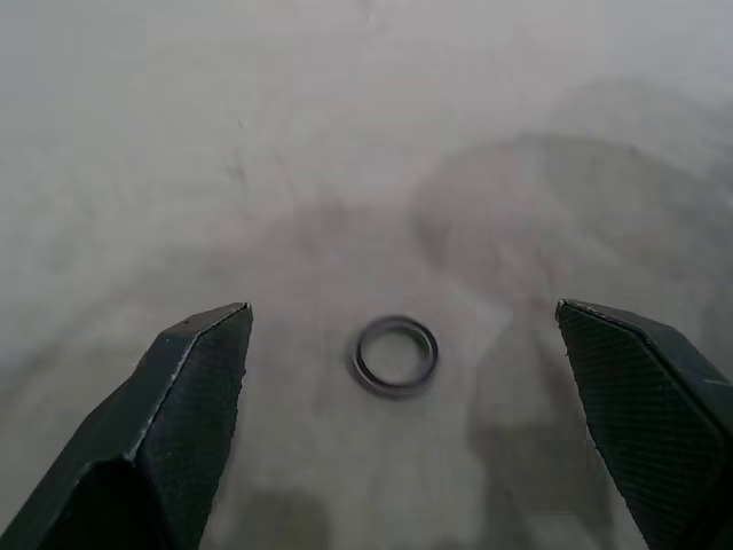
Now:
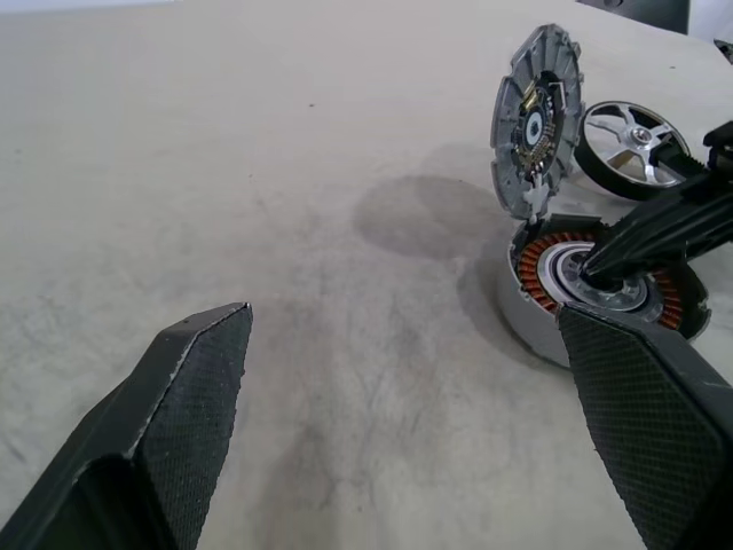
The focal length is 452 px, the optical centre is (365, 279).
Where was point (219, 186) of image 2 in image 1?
[159, 130]
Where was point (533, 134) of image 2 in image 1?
out of view
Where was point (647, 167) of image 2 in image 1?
out of view
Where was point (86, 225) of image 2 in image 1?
out of view
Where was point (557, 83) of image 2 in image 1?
out of view
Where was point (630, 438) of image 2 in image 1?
on the gripper
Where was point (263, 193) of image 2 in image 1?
[234, 150]
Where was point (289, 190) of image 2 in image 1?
[283, 150]
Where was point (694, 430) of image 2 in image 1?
on the gripper
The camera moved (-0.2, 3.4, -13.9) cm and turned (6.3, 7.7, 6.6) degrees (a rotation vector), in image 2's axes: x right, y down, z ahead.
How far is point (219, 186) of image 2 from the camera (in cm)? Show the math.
Match in image 1: (159, 130)
Lens distortion: small
Corrected for the turn = (159, 130) rotated by (-6.3, -7.7, -6.6) degrees = (73, 203)
Shift in x = 73 - 219 = -146 px
Pixels from centre = 73 - 365 = -292 px
Depth = (focal length * move right - pixels from centre * move ahead) / shift = (452 * (-0.2) - (-292) * (-13.9)) / (-146) = (-90.4 - 4058.8) / (-146) = -4149.2 / (-146) = 28.4 cm
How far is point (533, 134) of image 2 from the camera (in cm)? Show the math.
Match in image 1: out of view, so can't triangulate
Depth ~ 21.9 cm
